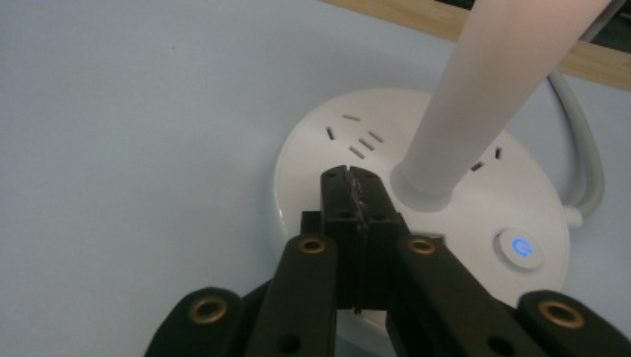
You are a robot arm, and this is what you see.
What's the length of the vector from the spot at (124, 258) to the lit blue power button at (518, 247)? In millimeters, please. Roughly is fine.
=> approx. 151 mm
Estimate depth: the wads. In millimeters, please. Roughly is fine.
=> I can't tell, because I don't see any wads.
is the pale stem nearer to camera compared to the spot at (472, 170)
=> yes
